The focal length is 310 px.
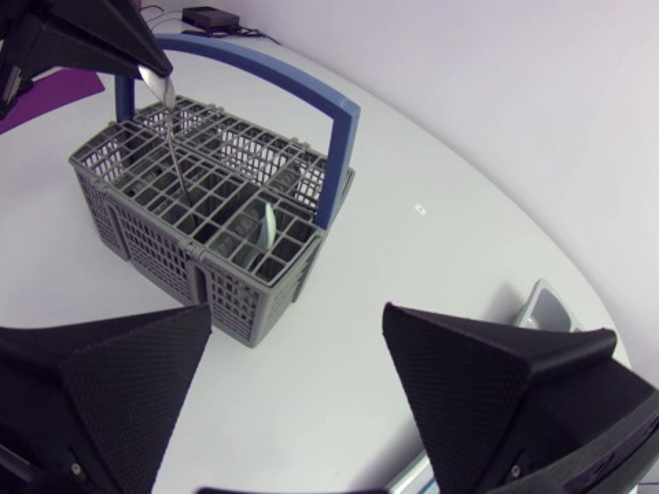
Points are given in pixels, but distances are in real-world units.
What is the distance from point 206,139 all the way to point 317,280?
0.606 feet

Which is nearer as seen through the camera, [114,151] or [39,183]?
[114,151]

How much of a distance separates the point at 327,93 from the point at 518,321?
32.8cm

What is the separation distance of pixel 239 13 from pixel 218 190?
1.059 m

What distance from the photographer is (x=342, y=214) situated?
0.410 meters

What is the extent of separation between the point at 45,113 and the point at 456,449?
2.395ft

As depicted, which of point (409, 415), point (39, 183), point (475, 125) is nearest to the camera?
point (409, 415)

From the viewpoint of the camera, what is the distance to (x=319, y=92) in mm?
153

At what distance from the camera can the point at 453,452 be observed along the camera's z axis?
0.061m

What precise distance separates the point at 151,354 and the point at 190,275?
0.550 ft

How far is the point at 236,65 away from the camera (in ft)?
0.508

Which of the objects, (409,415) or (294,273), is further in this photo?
(409,415)

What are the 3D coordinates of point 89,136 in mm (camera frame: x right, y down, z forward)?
(-383, -176, 371)

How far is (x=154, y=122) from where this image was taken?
0.795ft

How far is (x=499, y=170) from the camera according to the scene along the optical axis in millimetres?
599

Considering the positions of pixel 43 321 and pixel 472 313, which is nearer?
pixel 43 321

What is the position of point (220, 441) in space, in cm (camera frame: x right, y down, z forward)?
(-8.5, 16.2, 20.9)

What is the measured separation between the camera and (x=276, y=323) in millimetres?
292

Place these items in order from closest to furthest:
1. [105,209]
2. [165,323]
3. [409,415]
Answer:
1. [165,323]
2. [105,209]
3. [409,415]

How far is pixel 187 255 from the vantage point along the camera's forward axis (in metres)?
0.200

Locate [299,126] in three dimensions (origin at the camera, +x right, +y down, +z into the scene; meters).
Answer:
(-0.050, -0.211, 0.520)

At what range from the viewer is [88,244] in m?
0.272

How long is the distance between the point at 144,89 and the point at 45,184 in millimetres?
305
